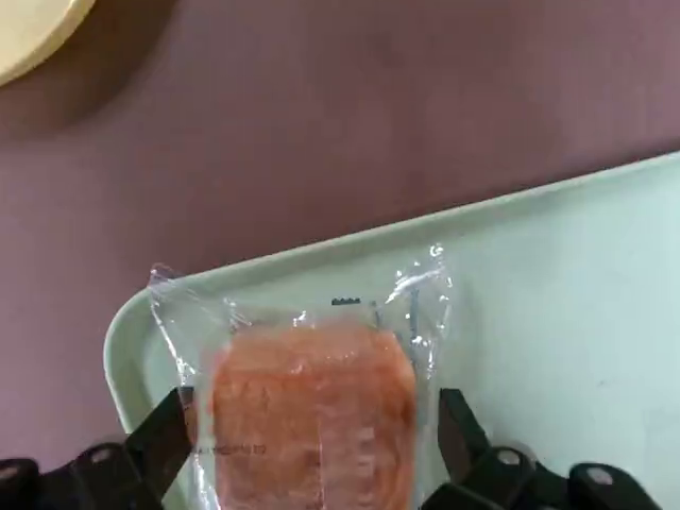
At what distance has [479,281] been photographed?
0.179 m

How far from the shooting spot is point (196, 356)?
18.1 centimetres

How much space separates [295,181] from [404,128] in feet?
0.165

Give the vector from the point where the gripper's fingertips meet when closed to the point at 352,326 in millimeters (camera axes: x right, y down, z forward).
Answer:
(12, -26, 0)

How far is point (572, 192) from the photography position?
0.176 metres

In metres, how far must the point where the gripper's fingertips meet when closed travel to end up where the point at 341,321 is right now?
0.035

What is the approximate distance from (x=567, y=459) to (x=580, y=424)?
0.018 meters

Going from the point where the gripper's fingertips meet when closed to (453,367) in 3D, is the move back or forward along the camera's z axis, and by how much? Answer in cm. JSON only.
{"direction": "forward", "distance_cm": 2.8}

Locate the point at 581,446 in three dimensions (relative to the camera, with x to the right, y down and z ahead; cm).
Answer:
(11.2, 8.7, 19.1)

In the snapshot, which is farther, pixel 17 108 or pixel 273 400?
pixel 17 108

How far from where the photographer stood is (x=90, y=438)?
0.608ft

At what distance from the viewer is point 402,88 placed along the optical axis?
0.170 metres

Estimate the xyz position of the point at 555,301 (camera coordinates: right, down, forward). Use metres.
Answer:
(0.094, 0.018, 0.181)

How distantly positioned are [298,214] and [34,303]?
0.121 m

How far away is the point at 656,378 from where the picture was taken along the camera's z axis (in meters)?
0.187

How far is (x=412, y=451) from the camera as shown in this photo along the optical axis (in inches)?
5.76

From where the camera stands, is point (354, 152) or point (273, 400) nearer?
point (273, 400)

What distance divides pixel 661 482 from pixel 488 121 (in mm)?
187

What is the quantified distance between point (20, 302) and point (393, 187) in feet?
0.553

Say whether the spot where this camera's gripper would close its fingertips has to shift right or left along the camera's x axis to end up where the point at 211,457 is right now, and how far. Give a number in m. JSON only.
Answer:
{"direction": "left", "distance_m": 0.036}

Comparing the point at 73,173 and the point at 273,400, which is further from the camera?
the point at 73,173

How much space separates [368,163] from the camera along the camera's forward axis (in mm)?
173

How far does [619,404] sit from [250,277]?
0.583ft

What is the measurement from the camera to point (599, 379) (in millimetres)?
187

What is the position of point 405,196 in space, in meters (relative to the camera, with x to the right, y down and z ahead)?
(0.027, -0.028, 0.175)
